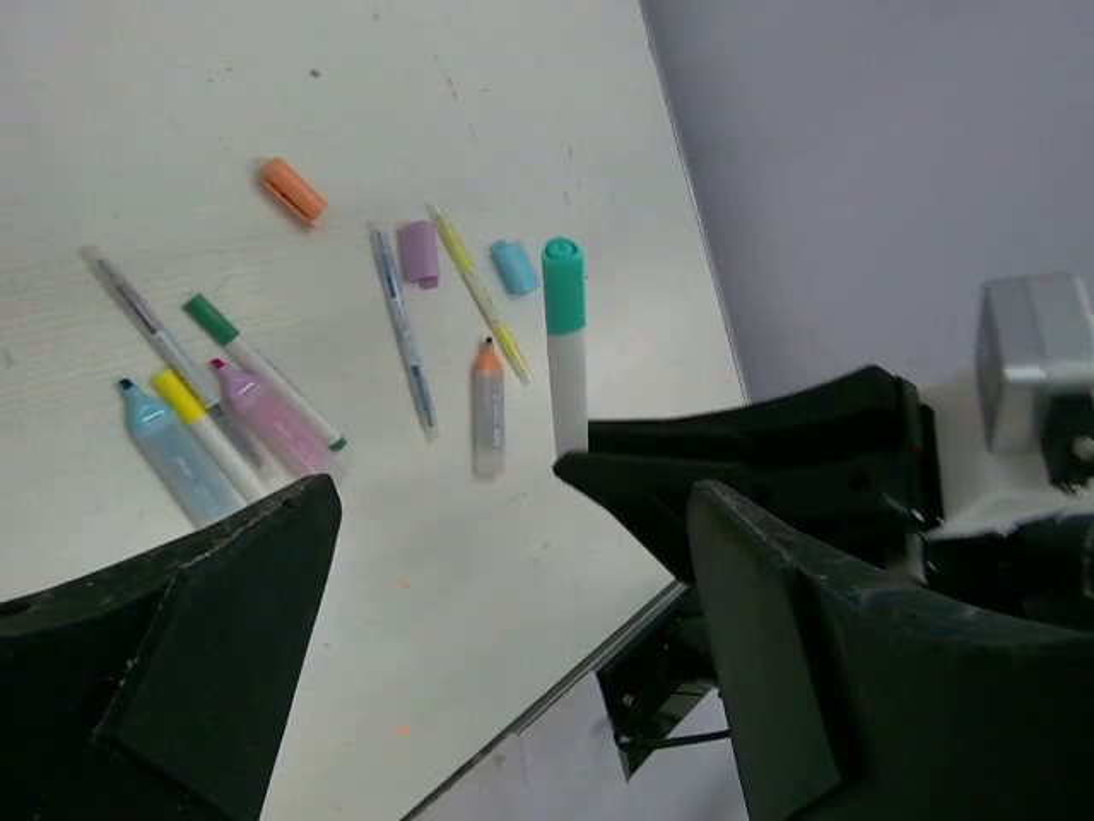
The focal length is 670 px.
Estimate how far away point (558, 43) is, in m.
0.59
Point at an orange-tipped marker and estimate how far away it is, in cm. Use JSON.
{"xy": [488, 375], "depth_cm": 50.4}
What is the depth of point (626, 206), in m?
0.64
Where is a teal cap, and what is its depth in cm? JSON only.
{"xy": [564, 260], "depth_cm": 19.6}
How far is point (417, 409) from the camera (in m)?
0.47
